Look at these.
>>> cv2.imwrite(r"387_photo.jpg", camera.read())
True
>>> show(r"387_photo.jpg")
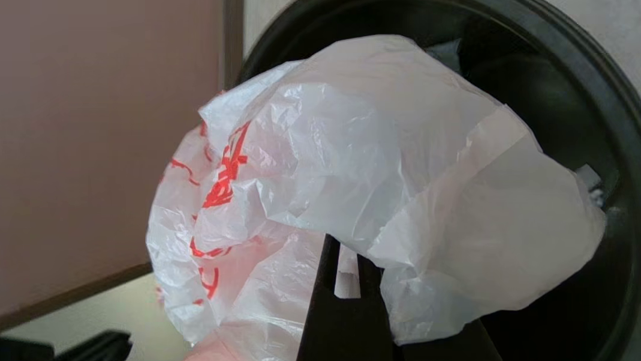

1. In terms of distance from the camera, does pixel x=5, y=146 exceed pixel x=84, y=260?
no
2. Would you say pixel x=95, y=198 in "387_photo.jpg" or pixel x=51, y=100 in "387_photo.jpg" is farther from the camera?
It would be pixel x=95, y=198 in "387_photo.jpg".
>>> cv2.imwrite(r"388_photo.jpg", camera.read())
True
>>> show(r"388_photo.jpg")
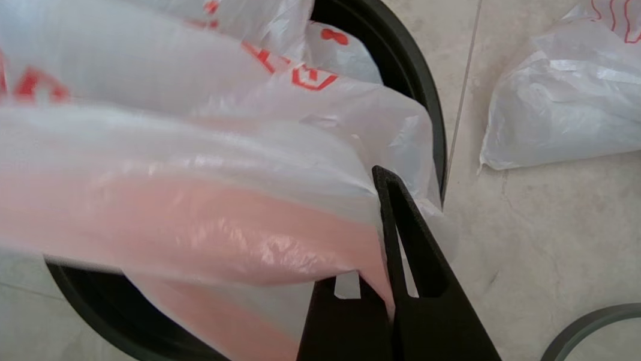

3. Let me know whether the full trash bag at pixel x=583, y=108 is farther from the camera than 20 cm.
yes
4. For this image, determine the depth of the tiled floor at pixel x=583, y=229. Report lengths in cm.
The camera is 43.1 cm from the tiled floor at pixel x=583, y=229.
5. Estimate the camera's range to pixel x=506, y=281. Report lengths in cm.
Its depth is about 43.6 cm.
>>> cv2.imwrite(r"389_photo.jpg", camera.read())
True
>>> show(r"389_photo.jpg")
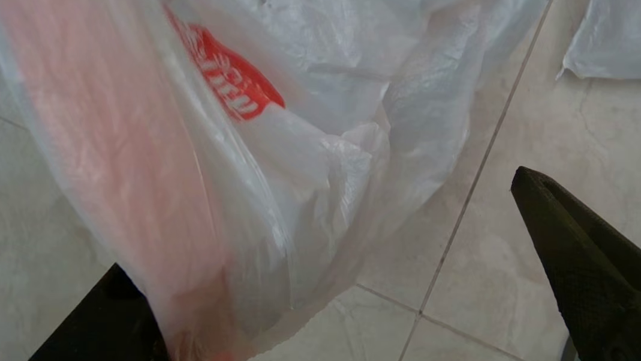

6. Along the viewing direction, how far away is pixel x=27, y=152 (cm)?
Estimated at 49.9 cm.
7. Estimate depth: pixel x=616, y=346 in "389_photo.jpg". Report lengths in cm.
Somewhere near 7.3 cm.
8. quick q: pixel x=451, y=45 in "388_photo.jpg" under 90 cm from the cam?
yes
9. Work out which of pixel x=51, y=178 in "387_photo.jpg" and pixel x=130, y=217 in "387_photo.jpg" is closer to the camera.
That's pixel x=51, y=178 in "387_photo.jpg".
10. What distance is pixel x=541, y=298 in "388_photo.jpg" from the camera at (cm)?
Maybe 42.7 cm.
